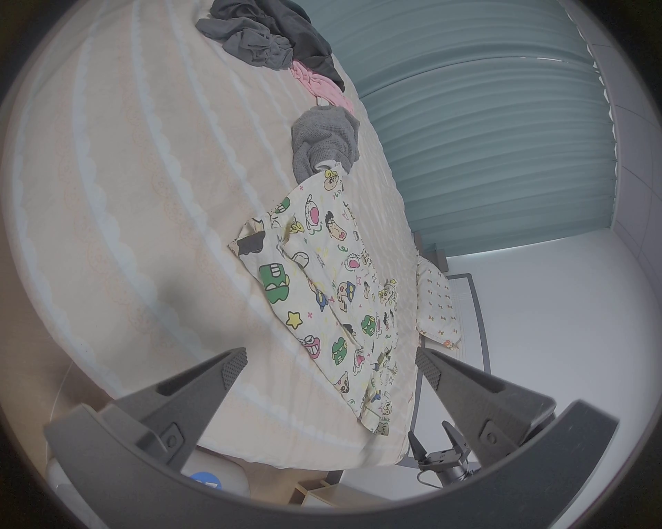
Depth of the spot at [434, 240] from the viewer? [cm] It's about 169.8 cm away.
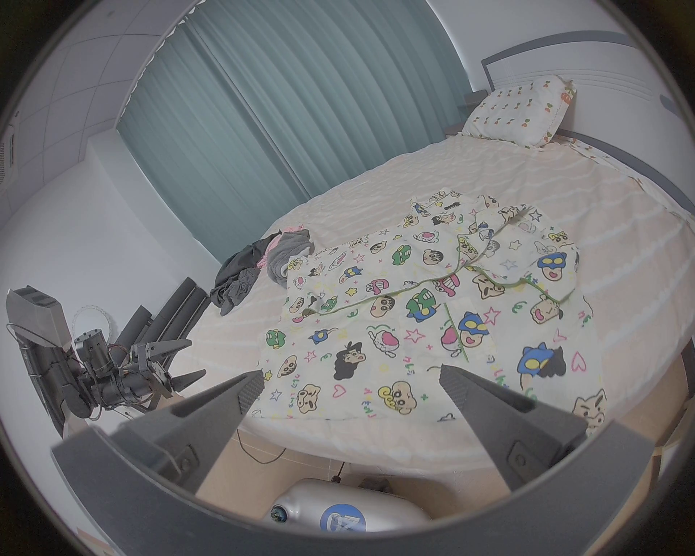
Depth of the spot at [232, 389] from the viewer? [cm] It's about 6.4 cm away.
